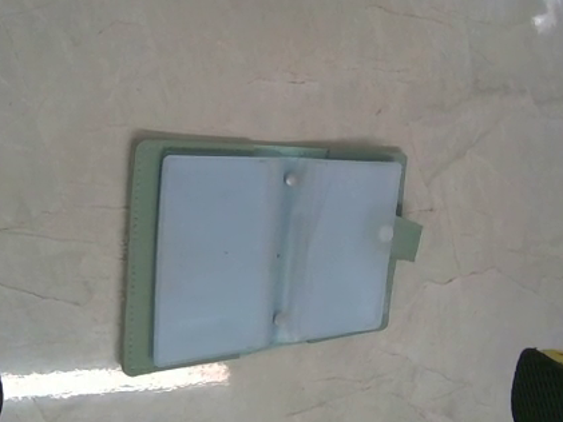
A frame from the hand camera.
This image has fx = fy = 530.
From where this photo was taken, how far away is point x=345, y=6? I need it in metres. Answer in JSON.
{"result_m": 0.262}
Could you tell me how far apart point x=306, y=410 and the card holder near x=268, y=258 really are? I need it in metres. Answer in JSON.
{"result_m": 0.103}
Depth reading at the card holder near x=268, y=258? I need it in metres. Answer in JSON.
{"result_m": 0.254}
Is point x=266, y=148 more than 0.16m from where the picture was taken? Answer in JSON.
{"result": true}
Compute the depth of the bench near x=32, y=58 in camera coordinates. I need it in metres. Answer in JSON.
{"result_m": 0.188}
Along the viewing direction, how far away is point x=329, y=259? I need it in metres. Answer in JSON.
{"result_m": 0.269}
